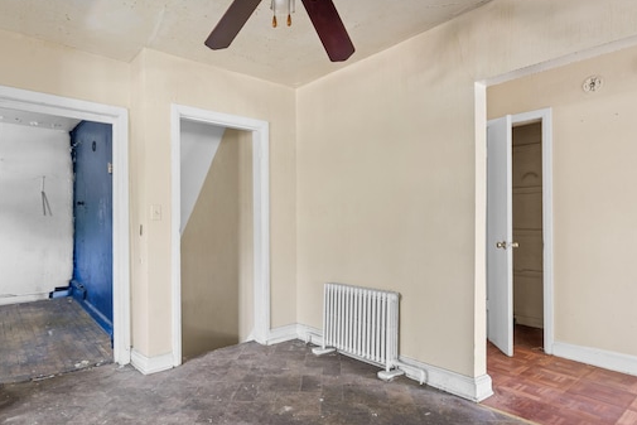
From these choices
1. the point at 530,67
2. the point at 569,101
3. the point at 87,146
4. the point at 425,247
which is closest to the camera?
the point at 530,67

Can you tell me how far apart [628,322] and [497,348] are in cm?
94

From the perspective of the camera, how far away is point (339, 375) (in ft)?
9.42

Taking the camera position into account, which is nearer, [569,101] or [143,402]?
[143,402]

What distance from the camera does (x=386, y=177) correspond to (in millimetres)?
3045

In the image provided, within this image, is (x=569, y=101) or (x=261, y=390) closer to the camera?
(x=261, y=390)

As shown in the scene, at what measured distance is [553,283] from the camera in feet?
11.1

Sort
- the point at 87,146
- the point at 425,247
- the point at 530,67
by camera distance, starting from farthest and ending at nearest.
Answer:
the point at 87,146 > the point at 425,247 > the point at 530,67

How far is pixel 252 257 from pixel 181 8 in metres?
2.19

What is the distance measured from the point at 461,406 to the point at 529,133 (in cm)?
290

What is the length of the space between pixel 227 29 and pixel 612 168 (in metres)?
2.98

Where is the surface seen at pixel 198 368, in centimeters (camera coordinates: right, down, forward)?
(-93, 120, 295)

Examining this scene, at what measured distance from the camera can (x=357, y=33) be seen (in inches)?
109

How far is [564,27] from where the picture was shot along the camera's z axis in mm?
2132

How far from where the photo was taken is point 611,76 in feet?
10.2

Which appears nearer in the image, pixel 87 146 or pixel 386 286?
pixel 386 286

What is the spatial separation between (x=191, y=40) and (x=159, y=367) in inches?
95.5

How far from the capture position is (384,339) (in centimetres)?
291

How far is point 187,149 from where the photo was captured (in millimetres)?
4250

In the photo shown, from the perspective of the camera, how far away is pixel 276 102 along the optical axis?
3731 mm

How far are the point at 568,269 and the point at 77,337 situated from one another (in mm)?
4460

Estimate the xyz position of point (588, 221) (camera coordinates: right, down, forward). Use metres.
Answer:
(2.12, 0.07, 3.22)

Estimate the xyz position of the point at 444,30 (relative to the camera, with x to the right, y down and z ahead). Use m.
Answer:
(0.83, -1.20, 2.68)
